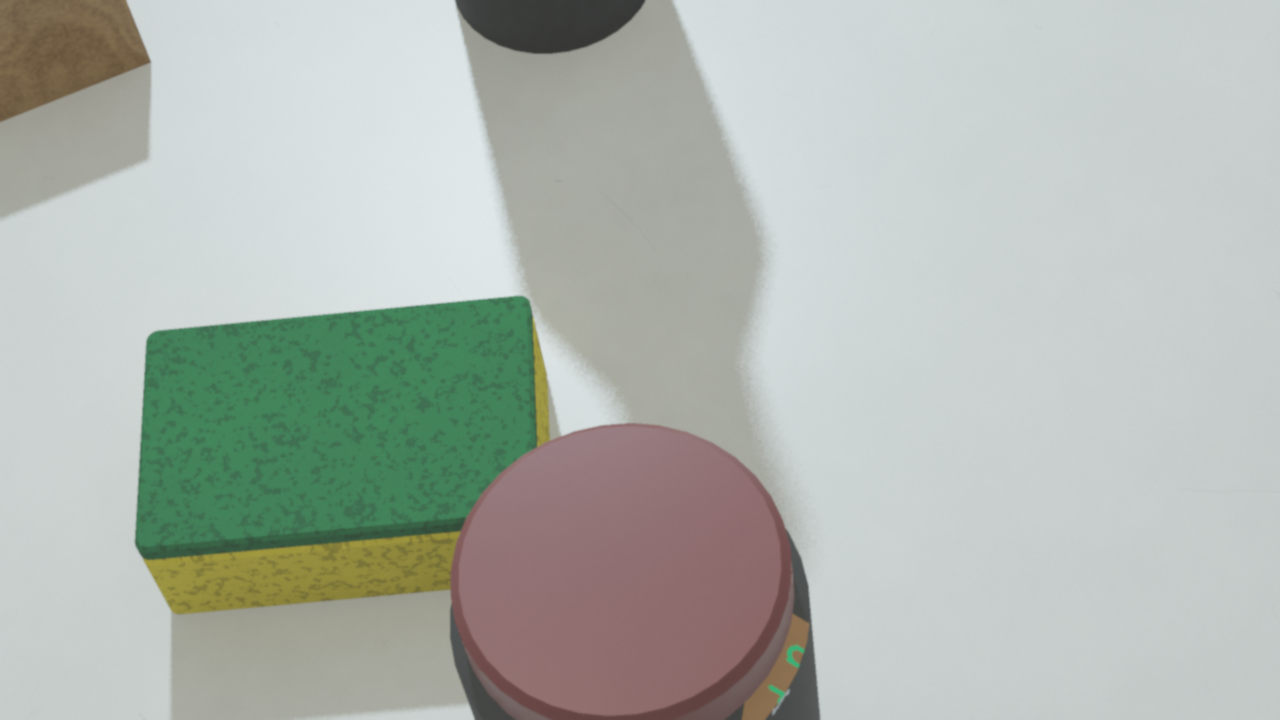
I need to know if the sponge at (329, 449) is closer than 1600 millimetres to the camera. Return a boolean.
true
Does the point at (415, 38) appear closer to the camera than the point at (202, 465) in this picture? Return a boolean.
false
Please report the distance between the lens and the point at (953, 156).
It's 719 millimetres away.
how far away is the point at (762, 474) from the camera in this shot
Maybe 672 millimetres.
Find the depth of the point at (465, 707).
645 millimetres, roughly.
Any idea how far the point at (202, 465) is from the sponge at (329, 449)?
roughly 32 millimetres
